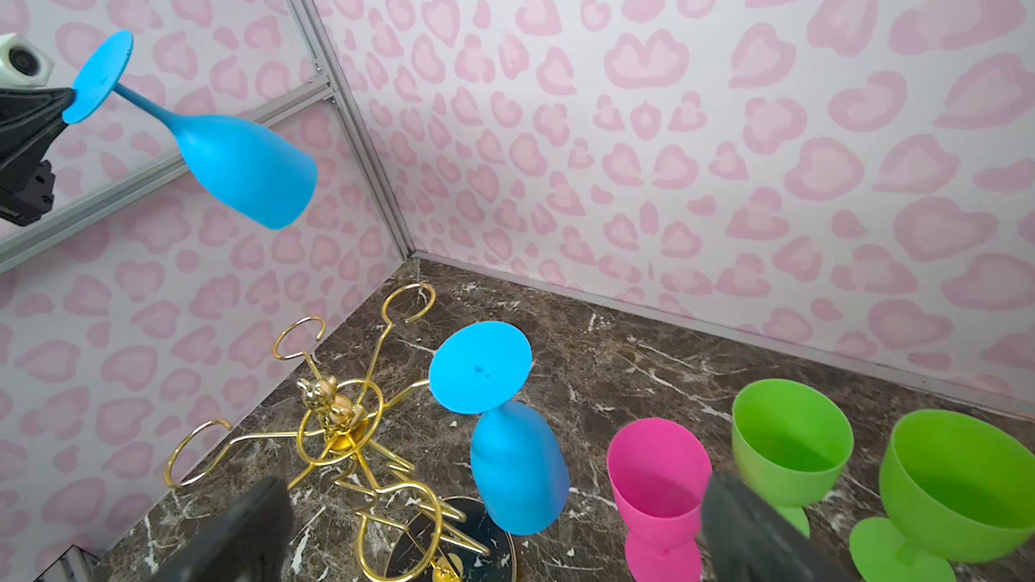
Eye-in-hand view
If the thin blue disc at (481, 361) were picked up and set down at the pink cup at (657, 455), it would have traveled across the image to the right.
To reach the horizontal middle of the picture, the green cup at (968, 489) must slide left.
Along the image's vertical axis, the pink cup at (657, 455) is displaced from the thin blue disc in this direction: down.
